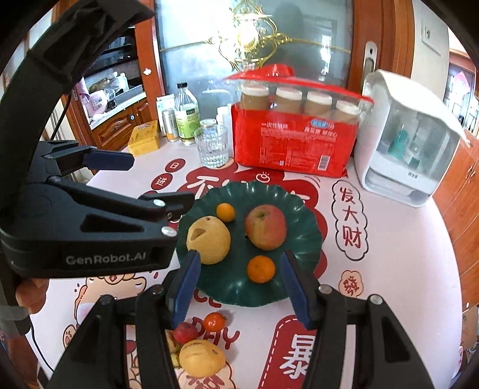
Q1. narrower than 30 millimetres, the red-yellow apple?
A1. no

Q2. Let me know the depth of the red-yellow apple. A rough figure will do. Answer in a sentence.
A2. From the lens, the red-yellow apple is about 254 millimetres away.

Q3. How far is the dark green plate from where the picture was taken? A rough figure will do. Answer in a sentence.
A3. Relative to the camera, the dark green plate sits at a depth of 251 millimetres.

